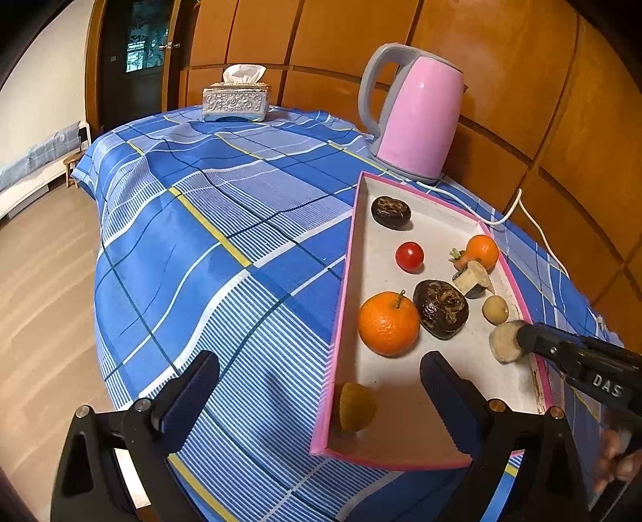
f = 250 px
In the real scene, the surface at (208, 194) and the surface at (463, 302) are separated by twenty-six centimetres, point to point.
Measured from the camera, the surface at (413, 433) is eleven centimetres away.
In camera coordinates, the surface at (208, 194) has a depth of twenty-three centimetres.
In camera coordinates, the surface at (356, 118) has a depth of fifty-six centimetres.
